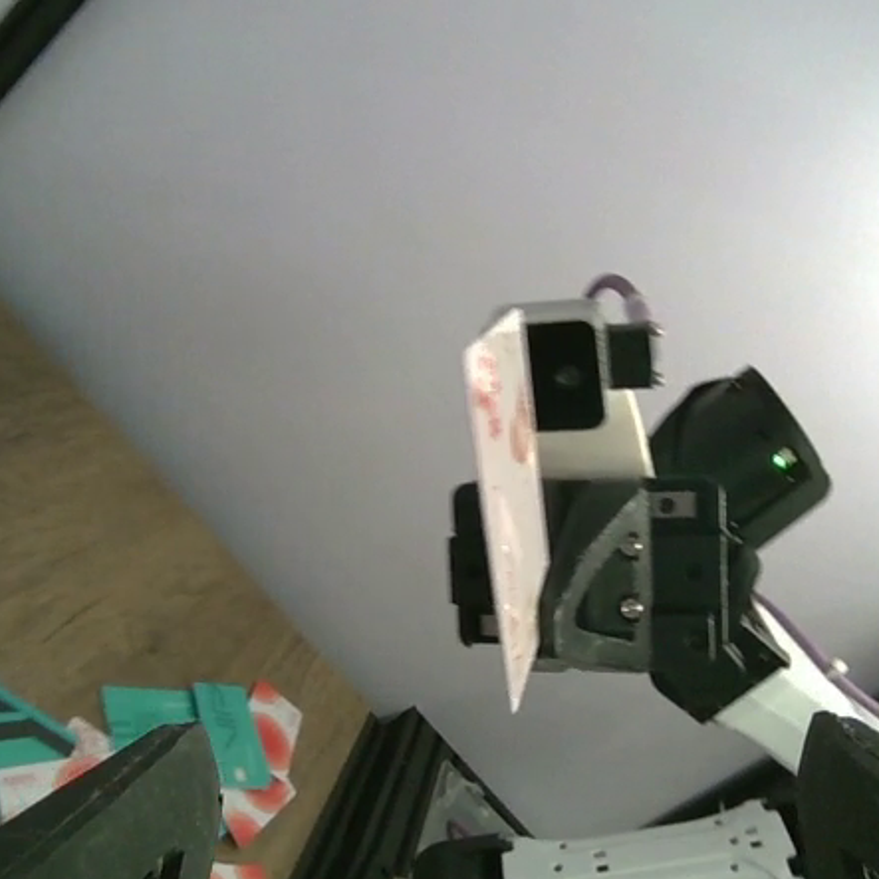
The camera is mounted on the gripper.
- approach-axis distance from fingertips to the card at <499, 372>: 4 in
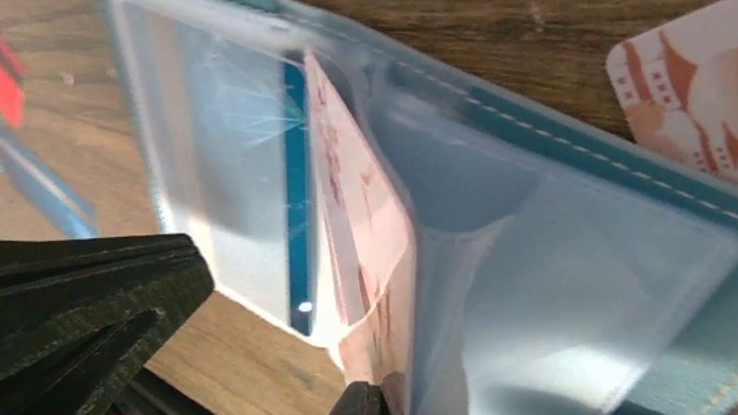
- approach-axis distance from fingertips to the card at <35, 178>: 7 in
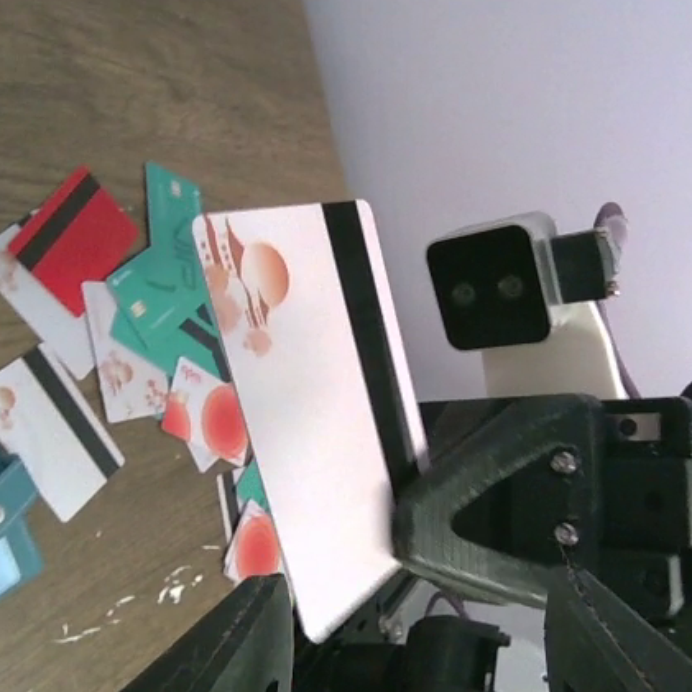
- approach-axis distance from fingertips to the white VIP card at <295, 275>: 2 in
